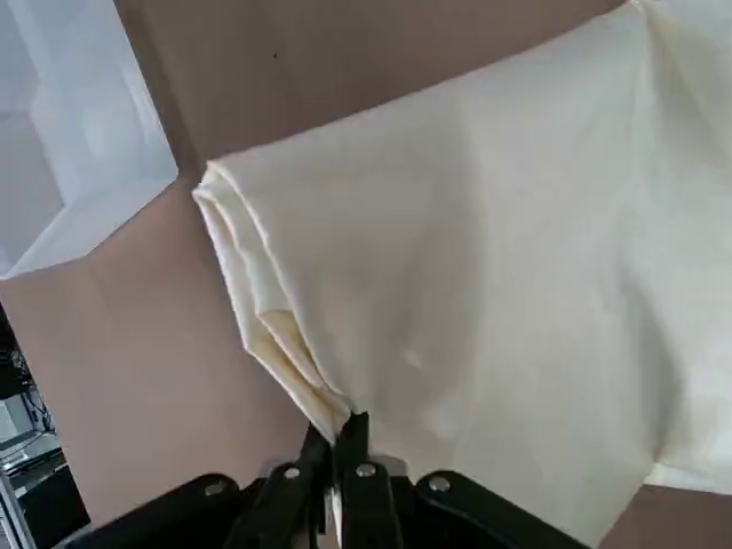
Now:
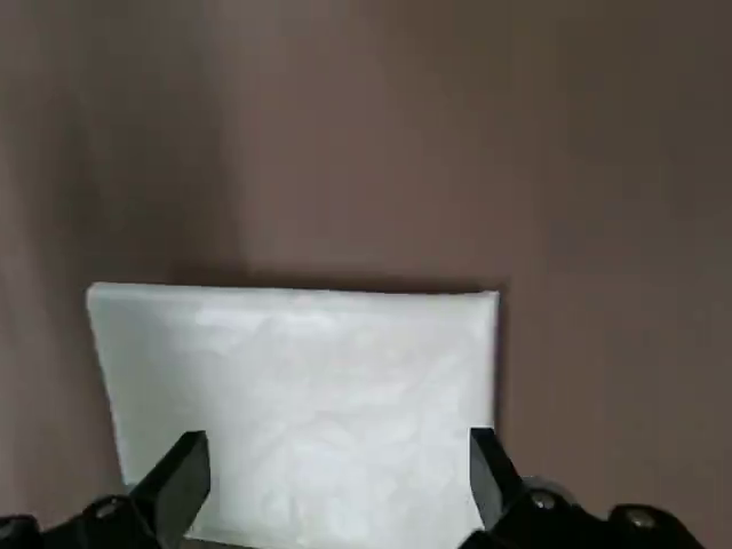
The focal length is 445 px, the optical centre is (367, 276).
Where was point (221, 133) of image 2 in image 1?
out of view
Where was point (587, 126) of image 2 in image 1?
out of view
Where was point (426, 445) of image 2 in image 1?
out of view
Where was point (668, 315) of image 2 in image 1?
out of view
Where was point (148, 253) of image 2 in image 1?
[354, 84]
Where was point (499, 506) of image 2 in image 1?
on the gripper
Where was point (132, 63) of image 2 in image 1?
out of view
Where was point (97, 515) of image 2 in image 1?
on the gripper
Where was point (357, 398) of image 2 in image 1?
out of view
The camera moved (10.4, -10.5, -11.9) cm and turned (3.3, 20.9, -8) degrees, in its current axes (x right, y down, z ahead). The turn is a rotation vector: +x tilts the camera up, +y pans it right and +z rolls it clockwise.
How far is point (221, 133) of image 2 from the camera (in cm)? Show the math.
Match in image 1: out of view, so can't triangulate
Depth ≈ 38.2 cm
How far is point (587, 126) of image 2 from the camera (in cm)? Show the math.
Match in image 1: out of view, so can't triangulate
Depth ≈ 30.6 cm
